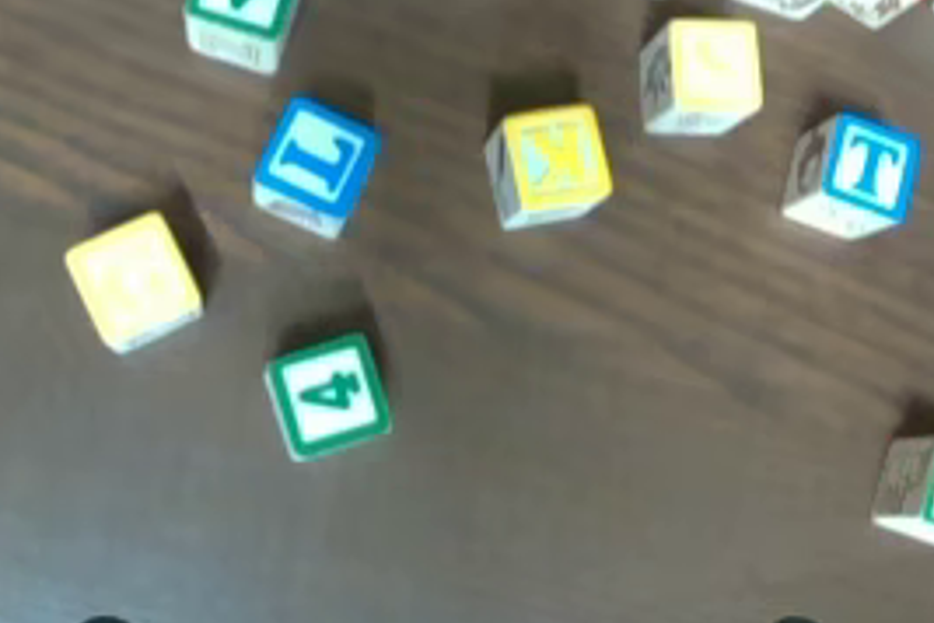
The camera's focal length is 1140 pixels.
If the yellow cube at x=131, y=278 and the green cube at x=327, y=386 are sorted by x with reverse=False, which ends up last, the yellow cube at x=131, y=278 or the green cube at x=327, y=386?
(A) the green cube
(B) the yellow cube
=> A
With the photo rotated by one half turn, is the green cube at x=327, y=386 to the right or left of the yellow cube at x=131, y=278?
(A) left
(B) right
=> A
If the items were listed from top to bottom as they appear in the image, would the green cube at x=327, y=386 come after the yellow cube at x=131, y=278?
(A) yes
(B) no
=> A
